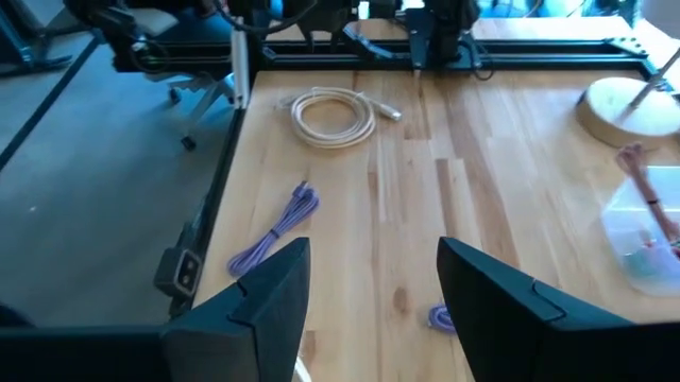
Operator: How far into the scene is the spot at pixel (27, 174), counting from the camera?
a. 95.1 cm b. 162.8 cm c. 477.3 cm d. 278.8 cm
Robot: b
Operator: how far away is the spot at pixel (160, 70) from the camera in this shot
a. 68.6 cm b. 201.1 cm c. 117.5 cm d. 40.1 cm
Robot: a
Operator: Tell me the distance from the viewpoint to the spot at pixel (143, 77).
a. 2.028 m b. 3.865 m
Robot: a
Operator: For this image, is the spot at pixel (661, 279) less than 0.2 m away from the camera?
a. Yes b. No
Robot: b
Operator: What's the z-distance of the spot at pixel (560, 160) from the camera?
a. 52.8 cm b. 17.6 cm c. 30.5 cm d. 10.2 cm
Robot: a
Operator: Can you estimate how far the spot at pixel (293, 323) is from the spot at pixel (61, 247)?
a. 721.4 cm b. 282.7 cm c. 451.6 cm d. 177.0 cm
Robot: d
